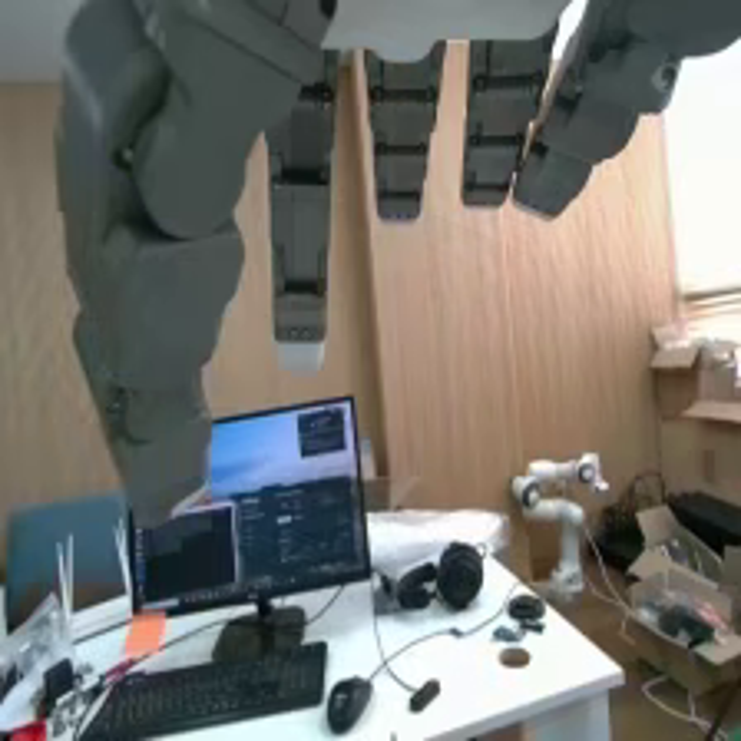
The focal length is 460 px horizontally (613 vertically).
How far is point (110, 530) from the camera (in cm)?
226.5
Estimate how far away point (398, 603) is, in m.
1.10
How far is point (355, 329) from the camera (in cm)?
291.3
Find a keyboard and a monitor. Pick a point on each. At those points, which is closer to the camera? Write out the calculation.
Keyboard: pixel (143, 706), depth ≈ 86.6 cm
Monitor: pixel (282, 514), depth ≈ 105.6 cm
Compare the depths: 86.6 < 105.6
Answer: keyboard
